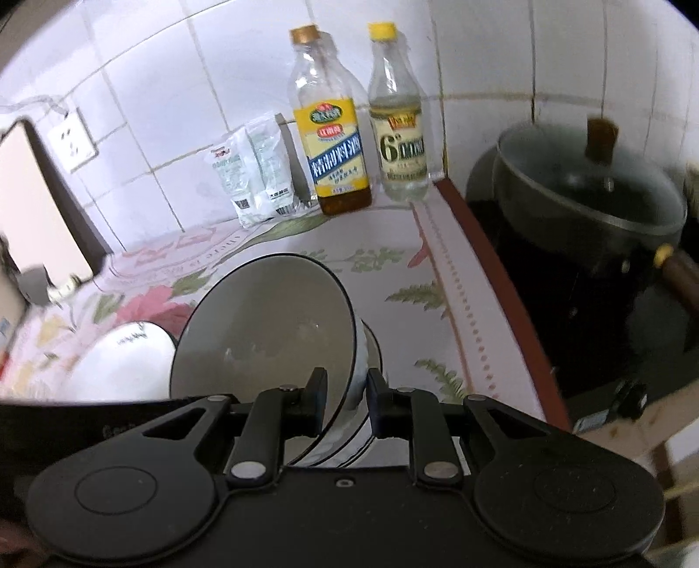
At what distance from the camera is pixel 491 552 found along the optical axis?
0.034 meters

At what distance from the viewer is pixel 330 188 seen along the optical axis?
410mm

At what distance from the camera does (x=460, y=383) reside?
0.249 meters

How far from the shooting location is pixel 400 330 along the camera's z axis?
296 millimetres

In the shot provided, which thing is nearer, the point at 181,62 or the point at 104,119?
the point at 181,62

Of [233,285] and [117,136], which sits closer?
[233,285]

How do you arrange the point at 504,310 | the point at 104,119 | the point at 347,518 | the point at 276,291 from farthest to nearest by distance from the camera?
the point at 104,119 > the point at 504,310 > the point at 276,291 > the point at 347,518

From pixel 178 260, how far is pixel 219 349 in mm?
352

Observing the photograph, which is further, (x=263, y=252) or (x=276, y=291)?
(x=263, y=252)

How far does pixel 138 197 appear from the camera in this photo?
451mm

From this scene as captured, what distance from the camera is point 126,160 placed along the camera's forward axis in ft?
1.296

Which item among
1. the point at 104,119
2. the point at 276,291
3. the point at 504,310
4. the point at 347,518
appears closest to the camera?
the point at 347,518

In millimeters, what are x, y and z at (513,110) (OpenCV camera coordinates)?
(252, -283, 373)

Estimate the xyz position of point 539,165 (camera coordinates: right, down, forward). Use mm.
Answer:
(247, -171, 332)

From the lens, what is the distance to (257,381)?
0.170 meters

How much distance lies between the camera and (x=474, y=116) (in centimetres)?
38.7

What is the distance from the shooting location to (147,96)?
0.327 m

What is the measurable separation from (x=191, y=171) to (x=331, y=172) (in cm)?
22.7

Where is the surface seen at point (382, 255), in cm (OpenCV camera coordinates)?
(4.3, -5.1, 36.8)

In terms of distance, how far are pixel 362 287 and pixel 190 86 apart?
35.9 cm

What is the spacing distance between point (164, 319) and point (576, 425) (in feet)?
1.688

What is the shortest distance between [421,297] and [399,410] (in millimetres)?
233

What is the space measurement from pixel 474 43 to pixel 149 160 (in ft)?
1.657
